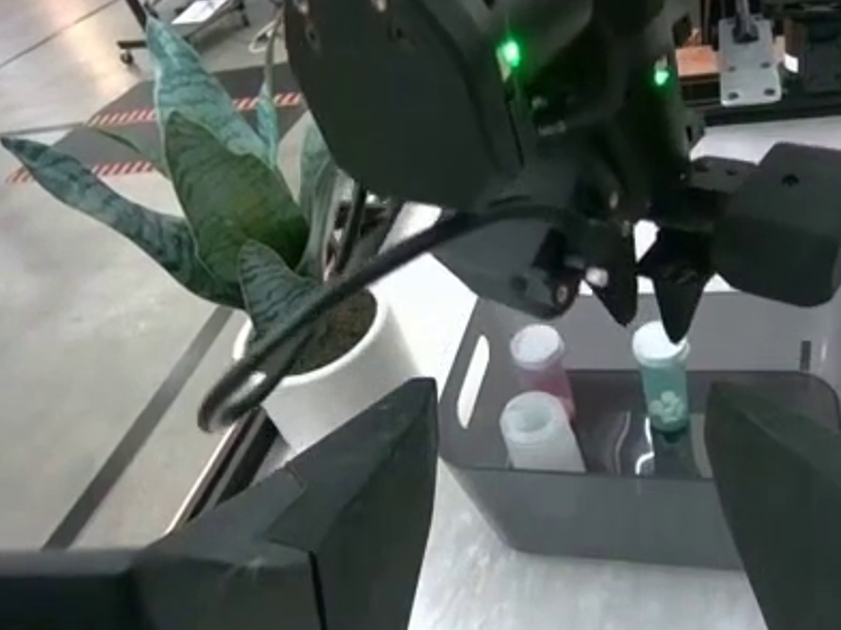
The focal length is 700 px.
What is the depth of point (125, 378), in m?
1.946
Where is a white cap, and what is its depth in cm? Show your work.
Location: (657, 352)
Edges: (633, 345), (687, 345)
Apparent span = 687 - 633 = 54 px
Real span ≈ 2.6 cm
Distance = focal length · real span / apparent span = 700 · 2.6 / 54 = 33.7 cm
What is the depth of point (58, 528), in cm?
158.6
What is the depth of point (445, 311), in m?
0.507
